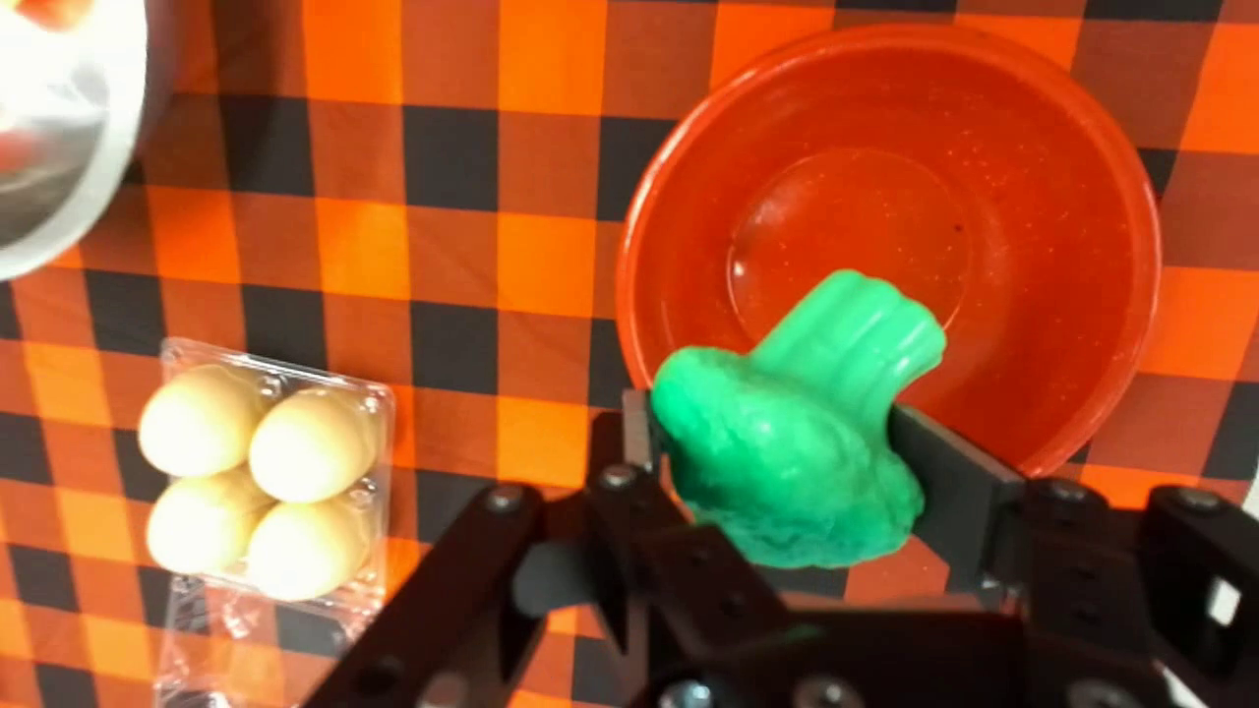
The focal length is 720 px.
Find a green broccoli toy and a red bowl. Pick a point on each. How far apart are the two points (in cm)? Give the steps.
Green broccoli toy: pixel (787, 462), depth ≈ 13.1 cm
Red bowl: pixel (1052, 216), depth ≈ 23.5 cm
Offset in the image plane ≈ 12.7 cm
Depth offset = 23.5 - 13.1 = 10.4 cm
Distance = sqrt(offset in the image plane^2 + depth offset^2) = sqrt(12.7^2 + 10.4^2) = 16.4 cm
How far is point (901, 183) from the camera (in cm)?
26.3
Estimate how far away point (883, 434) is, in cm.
14.8
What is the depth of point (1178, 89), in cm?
24.3
